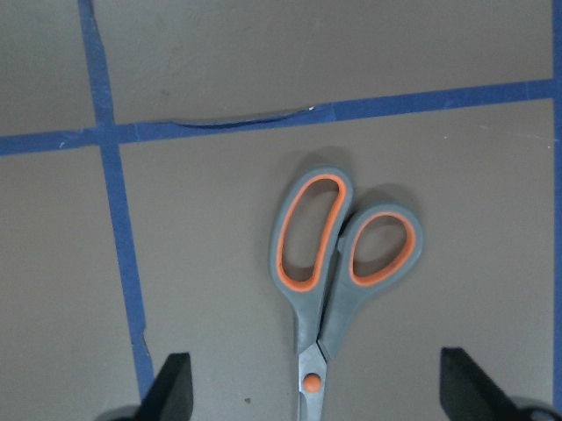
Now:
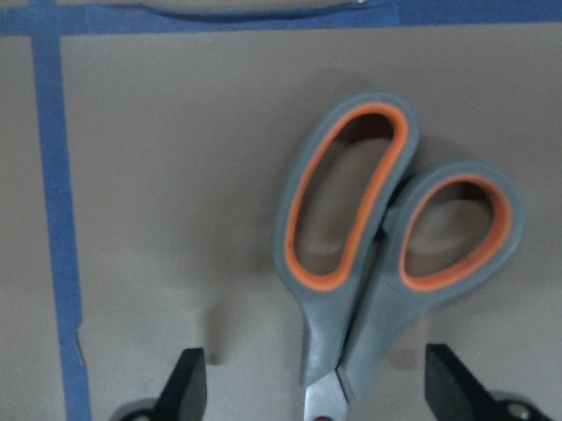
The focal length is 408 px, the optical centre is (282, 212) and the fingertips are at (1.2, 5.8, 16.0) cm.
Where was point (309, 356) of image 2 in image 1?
[299, 334]
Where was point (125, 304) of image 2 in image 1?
[174, 313]
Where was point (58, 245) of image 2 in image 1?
[126, 277]
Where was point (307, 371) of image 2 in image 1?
[298, 344]
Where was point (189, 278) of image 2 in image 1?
[215, 292]
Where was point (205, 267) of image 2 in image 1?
[225, 283]
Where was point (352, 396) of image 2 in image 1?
[329, 358]
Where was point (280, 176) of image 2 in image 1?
[270, 221]
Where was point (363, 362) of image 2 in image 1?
[333, 334]
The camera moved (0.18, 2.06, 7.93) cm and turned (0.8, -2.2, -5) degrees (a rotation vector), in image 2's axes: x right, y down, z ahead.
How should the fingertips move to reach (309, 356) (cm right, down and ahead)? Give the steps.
In image 1: (299, 334)
Lens distortion: small
With the camera's turn undone = (299, 334) rotated by (-0.8, 2.2, 5) degrees = (304, 342)
Parallax in y = 342 - 356 = -14 px
Pixels from centre = 342 - 212 = 130 px
Depth = (focal length × move down - pixels from centre × move ahead) / parallax = (408 × 2.06 - 130 × 7.93) / (-14) = (840.48 - 1030.9) / (-14) = -190.42 / (-14) = 13.6 cm
Right of the camera = (x - centre x) × depth / focal length = (309 - 282) × 13.6 / 408 = 0.9 cm
Down from the camera = (y - centre y) × depth / focal length = (356 - 212) × 13.6 / 408 = 4.8 cm
Offset = (right, down, depth) - fingertips = (0.9, 4.8, 13.6) - (1.2, 5.8, 16.0) = (-0.3, -1.0, -2.4) cm
Between the fingers? maybe
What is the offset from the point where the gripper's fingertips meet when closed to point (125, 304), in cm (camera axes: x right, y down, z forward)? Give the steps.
In image 1: (174, 313)
Lens distortion: small
With the camera's turn undone = (174, 313) rotated by (-0.8, 2.2, 5) degrees = (182, 309)
Parallax in x = 182 - 125 = 57 px
Pixels from centre = 182 - 282 = -100 px
Depth = (focal length × move right - pixels from centre × move ahead) / parallax = (408 × 0.18 - (-100) × 7.93) / 57 = (73.44 - (-793)) / 57 = 866.44 / 57 = 15.2 cm
Right of the camera = (x - centre x) × depth / focal length = (125 - 282) × 15.2 / 408 = -5.8 cm
Down from the camera = (y - centre y) × depth / focal length = (304 - 212) × 15.2 / 408 = 3.4 cm
Offset = (right, down, depth) - fingertips = (-5.8, 3.4, 15.2) - (1.2, 5.8, 16.0) = (-7.0, -2.4, -0.8) cm
Between the fingers? no
